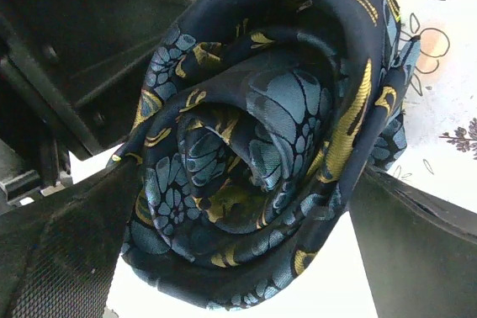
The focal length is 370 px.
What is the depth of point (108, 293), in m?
0.12
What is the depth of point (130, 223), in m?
0.13
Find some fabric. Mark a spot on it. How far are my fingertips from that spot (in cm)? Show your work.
Where the fingertips would meet: pixel (240, 165), depth: about 14.9 cm
Fabric: pixel (279, 74), depth: about 10.3 cm
Ahead = object depth - fingertip depth = 10.3 - 14.9 = -4.6 cm
Right of the fingertips: about 1.1 cm
Down from the fingertips: about -3.1 cm
Total distance = sqrt(ahead^2 + right^2 + down^2) = sqrt((-4.6)^2 + 1.1^2 + (-3.1)^2) = 5.7 cm
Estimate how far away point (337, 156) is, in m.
0.09
